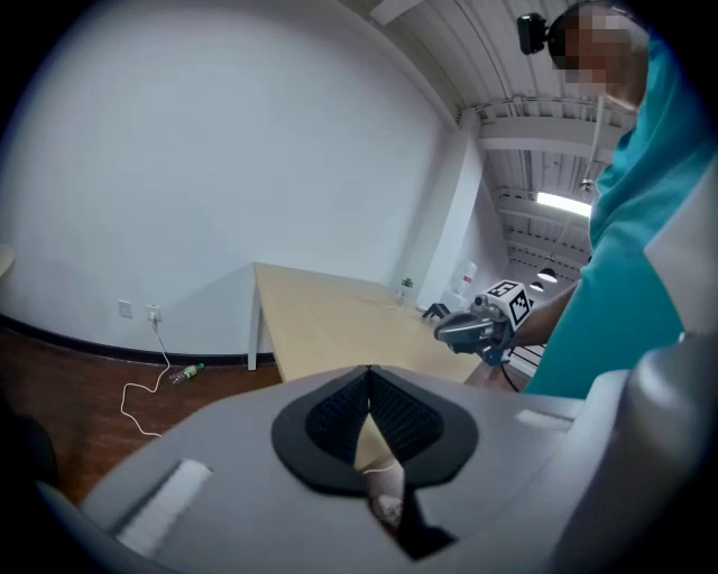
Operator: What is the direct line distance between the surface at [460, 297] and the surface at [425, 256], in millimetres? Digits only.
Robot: 768
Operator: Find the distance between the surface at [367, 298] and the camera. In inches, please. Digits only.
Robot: 33.1
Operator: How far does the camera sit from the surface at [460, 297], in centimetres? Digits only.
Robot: 174.9
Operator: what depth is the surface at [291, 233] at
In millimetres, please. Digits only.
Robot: 869
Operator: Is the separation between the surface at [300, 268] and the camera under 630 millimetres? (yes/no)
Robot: no
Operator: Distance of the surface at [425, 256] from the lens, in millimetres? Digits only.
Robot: 1397
